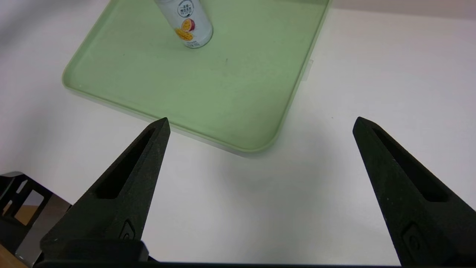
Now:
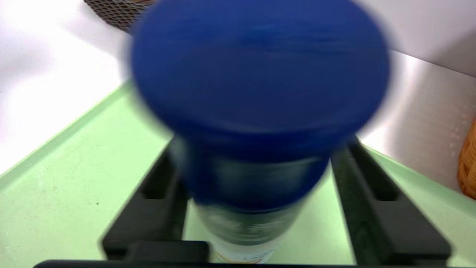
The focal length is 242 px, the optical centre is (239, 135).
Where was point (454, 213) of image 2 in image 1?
out of view
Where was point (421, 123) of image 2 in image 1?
out of view
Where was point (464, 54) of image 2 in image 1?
out of view
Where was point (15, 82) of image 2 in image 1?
[50, 24]
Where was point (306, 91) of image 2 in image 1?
out of view
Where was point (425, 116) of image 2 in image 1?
out of view
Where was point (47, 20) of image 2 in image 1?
out of view
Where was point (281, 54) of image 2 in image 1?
out of view
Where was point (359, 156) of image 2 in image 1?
out of view
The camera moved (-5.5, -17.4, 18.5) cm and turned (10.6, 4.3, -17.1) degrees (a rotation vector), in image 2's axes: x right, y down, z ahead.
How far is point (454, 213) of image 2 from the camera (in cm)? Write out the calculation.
In image 1: out of view, so can't triangulate
Estimated depth ~ 19.0 cm
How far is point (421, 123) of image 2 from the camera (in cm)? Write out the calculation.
In image 1: out of view, so can't triangulate
Estimated depth ~ 24.2 cm
